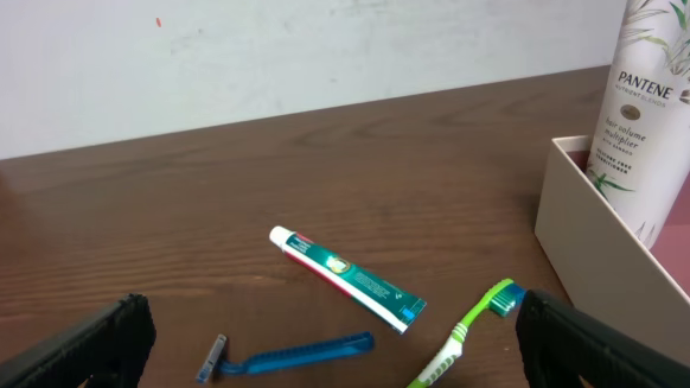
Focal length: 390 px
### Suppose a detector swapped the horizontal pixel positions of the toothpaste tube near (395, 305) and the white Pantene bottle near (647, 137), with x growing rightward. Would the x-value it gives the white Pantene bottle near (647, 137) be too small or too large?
Too small.

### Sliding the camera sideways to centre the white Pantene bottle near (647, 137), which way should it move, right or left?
Right.

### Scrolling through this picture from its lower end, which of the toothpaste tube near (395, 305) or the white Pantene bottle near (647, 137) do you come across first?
The toothpaste tube.

